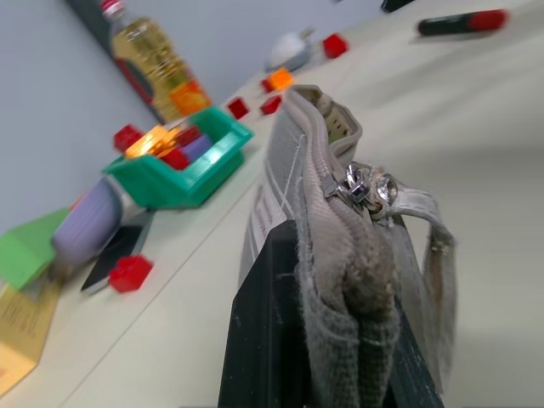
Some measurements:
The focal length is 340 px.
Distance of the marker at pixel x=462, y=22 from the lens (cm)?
36.1 cm, roughly.
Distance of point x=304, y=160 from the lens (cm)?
9.5 cm, roughly.
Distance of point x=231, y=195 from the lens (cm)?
36.8 cm, roughly.
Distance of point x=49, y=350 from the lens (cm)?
32.2 cm, roughly.
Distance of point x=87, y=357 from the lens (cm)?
27.7 cm, roughly.
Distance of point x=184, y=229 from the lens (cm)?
37.0 cm, roughly.
